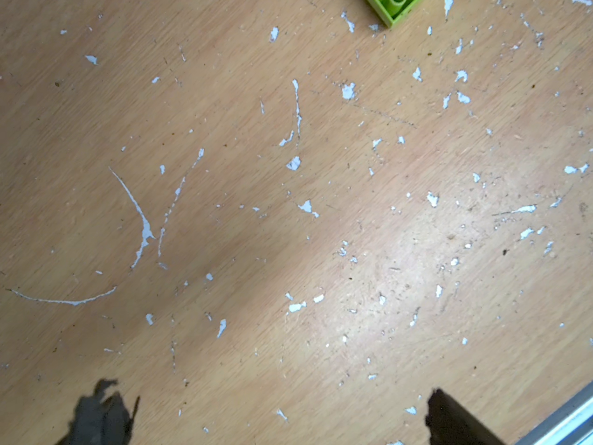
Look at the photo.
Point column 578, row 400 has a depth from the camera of 0.216 meters.
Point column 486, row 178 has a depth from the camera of 0.200 meters.
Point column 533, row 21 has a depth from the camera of 0.195 meters.
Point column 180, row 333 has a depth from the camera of 0.193 meters.
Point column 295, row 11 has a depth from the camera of 0.184 meters.
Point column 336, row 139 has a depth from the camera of 0.191 meters.
